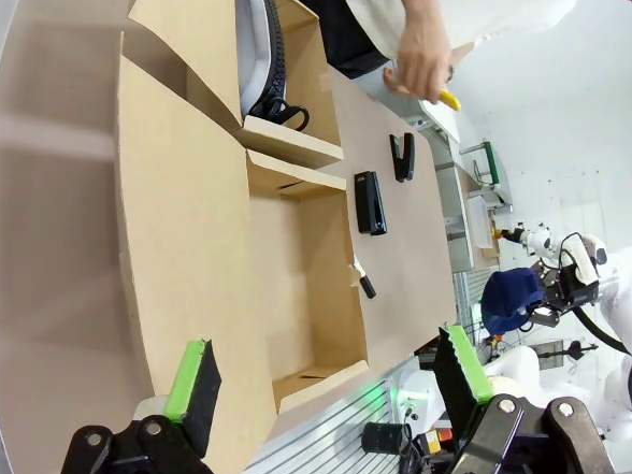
Weighing the surface at x=480, y=232 against the surface at x=555, y=120 for camera distance, the nearer is the surface at x=480, y=232.
Of the surface at x=59, y=459 and the surface at x=224, y=115, the more distant from the viewpoint is the surface at x=224, y=115.
The surface at x=460, y=400 sits 10.9 centimeters from the camera.
